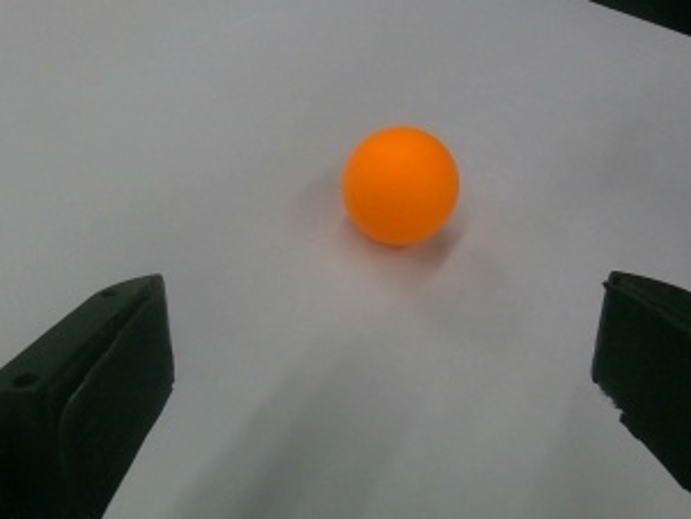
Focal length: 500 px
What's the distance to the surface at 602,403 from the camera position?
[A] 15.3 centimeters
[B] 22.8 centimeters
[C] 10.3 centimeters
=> [A] 15.3 centimeters
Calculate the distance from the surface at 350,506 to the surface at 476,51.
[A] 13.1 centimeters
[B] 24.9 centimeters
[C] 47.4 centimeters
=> [B] 24.9 centimeters
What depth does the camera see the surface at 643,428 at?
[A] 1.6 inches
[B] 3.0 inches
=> [B] 3.0 inches
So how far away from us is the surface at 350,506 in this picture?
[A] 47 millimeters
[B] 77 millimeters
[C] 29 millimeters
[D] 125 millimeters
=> [D] 125 millimeters
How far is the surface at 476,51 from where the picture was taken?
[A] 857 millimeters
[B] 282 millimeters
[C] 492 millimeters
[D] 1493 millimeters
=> [B] 282 millimeters
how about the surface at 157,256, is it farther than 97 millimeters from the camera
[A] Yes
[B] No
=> [A] Yes
